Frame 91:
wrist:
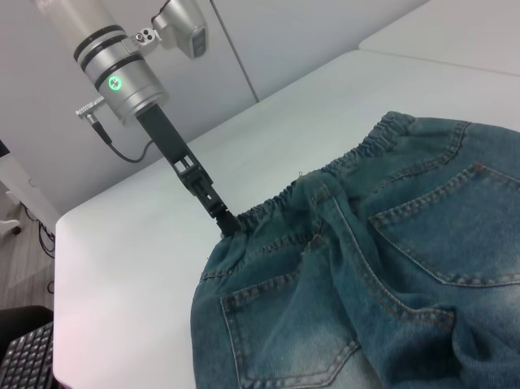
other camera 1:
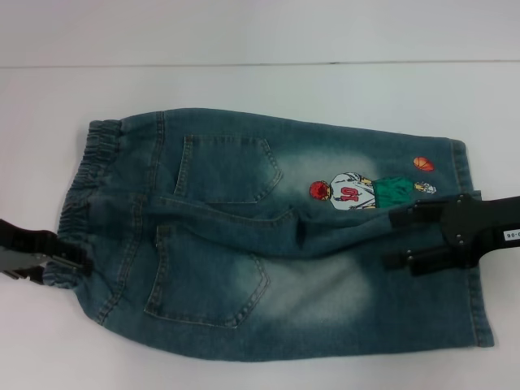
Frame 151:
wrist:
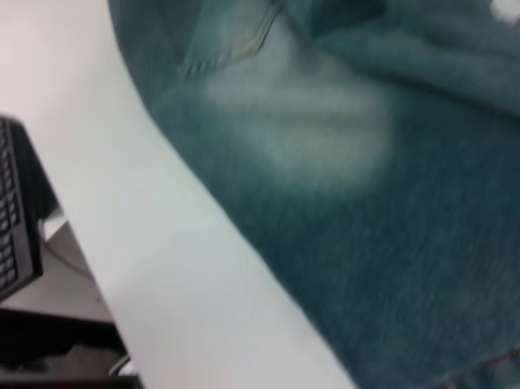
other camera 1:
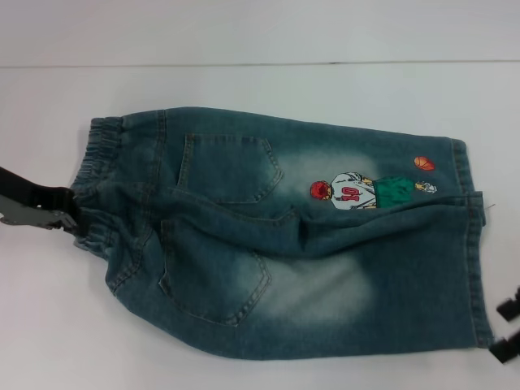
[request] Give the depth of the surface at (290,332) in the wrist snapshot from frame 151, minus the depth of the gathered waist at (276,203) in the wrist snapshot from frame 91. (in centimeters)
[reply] -25.6 cm
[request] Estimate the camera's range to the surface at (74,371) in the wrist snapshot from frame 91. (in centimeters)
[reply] about 46.1 cm
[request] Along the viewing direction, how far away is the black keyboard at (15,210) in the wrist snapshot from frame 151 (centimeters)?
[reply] about 79.8 cm
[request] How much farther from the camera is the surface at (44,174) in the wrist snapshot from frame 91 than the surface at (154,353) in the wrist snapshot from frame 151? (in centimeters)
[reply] 49.4 cm
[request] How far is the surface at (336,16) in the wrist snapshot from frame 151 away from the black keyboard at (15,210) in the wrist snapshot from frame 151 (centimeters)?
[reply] about 67.7 cm
